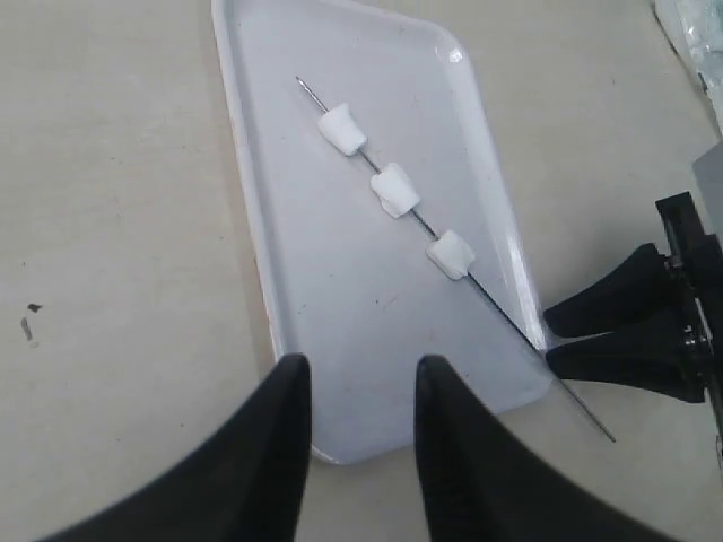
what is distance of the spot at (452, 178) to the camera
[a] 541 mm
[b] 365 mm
b

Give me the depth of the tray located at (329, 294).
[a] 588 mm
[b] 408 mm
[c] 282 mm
c

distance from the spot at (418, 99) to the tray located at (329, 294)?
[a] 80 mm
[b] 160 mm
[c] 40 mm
b

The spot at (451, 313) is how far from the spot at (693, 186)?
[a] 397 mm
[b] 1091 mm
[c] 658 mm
a

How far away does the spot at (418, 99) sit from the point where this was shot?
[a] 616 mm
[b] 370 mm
b

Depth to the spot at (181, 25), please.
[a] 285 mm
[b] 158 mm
a

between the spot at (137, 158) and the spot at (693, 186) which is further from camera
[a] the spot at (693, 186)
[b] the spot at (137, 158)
a

